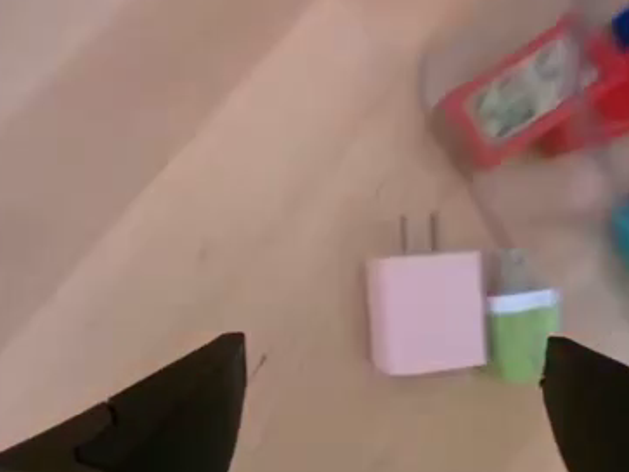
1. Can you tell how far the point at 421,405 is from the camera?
23.1 centimetres
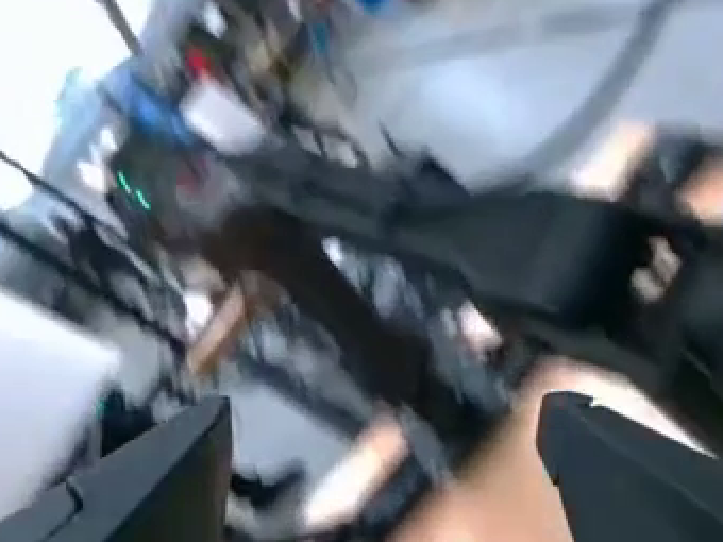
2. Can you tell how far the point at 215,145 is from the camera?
236.8 centimetres
